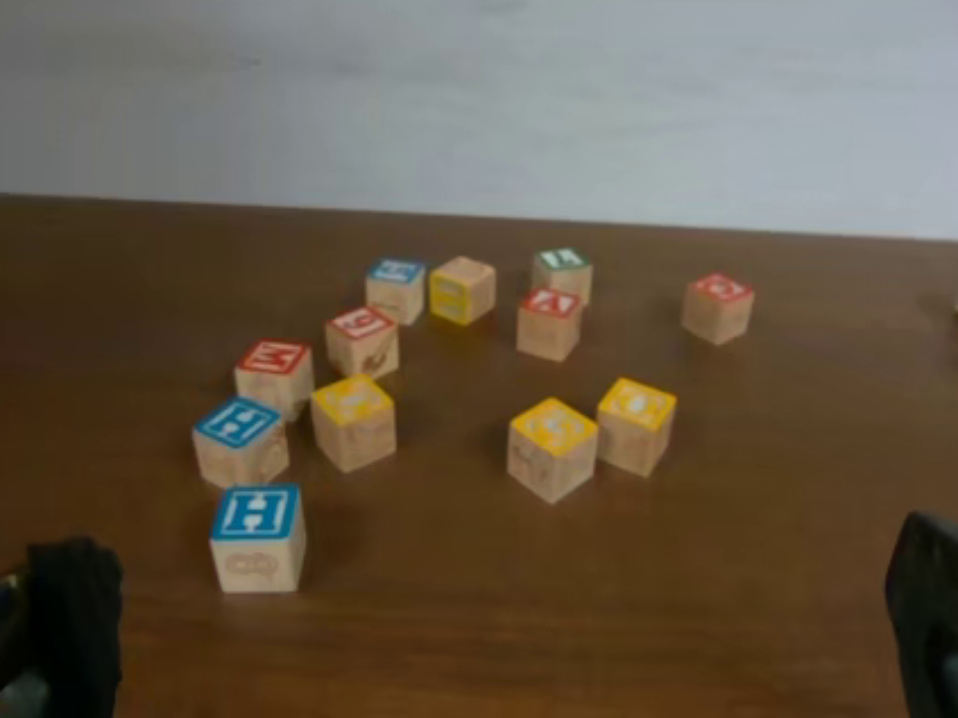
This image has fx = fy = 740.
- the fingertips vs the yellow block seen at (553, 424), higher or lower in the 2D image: lower
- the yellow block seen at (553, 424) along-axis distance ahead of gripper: 22 centimeters
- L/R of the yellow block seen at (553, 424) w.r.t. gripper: right
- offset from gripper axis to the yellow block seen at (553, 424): 3 centimeters to the right, then 13 centimeters down
